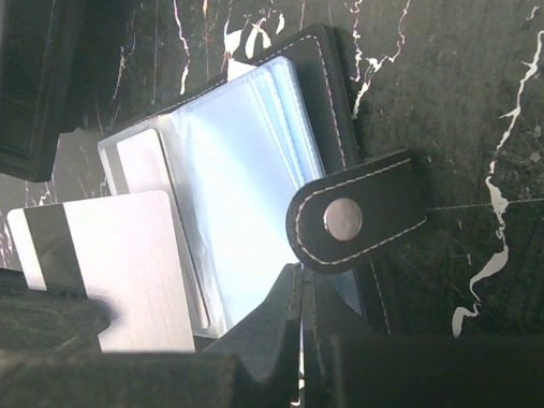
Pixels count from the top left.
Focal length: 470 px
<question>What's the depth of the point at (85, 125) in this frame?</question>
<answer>26.7 centimeters</answer>
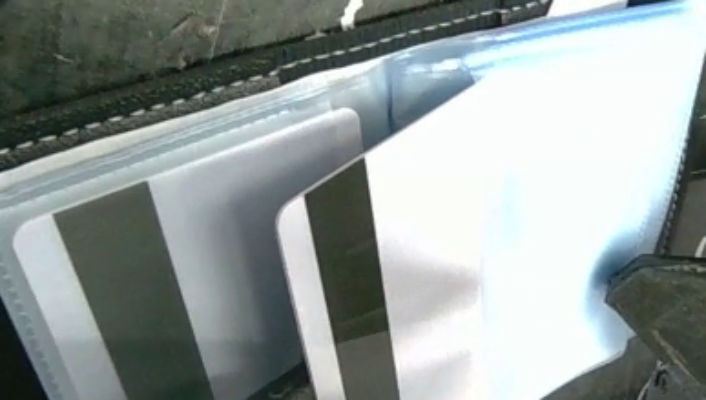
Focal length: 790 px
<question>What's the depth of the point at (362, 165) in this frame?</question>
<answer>12.2 centimeters</answer>
